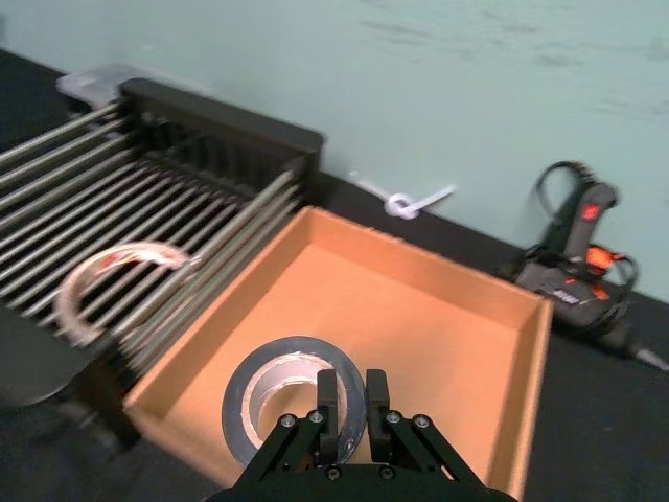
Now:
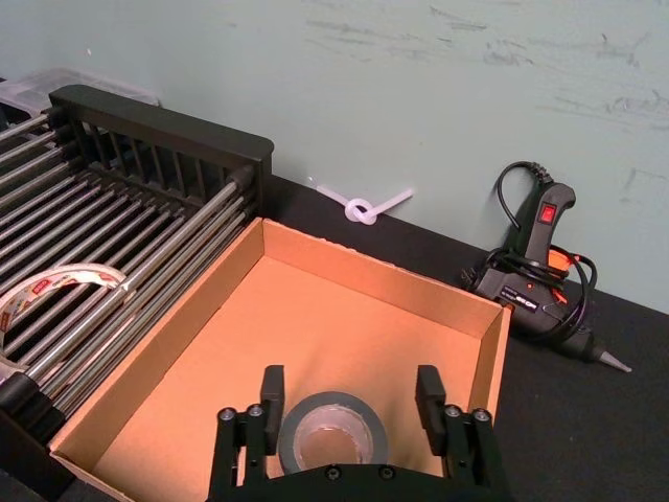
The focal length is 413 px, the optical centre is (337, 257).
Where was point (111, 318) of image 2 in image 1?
[179, 290]
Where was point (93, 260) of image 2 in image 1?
[154, 239]
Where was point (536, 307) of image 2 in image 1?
[574, 303]
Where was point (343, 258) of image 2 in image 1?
[387, 249]
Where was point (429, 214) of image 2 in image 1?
[468, 211]
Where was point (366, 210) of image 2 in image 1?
[407, 205]
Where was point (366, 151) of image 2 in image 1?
[410, 147]
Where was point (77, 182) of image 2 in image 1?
[137, 169]
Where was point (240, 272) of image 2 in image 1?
[288, 257]
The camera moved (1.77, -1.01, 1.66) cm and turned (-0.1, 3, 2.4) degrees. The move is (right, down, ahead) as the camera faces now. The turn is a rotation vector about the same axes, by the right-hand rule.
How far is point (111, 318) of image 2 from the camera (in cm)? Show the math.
Match in image 1: (179, 290)
Lens distortion: small
With the camera's turn undone = (179, 290) rotated by (0.1, -3, -2.4) degrees = (155, 297)
Shift in x = 155 - 111 = 44 px
Pixels from centre = 155 - 337 = -182 px
Depth = (focal length * move right - pixels from centre * move ahead) / shift = (413 * 1.77 - (-182) * 1.66) / 44 = (731.01 - (-302.12)) / 44 = 1033.13 / 44 = 23.5 cm
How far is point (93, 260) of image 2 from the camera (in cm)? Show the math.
Match in image 1: (154, 239)
Lens distortion: small
With the camera's turn undone = (154, 239) rotated by (0.1, -3, -2.4) degrees = (127, 246)
Shift in x = 127 - 93 = 34 px
Pixels from centre = 127 - 337 = -210 px
Depth = (focal length * move right - pixels from centre * move ahead) / shift = (413 * 1.77 - (-210) * 1.66) / 34 = (731.01 - (-348.6)) / 34 = 1079.61 / 34 = 31.8 cm
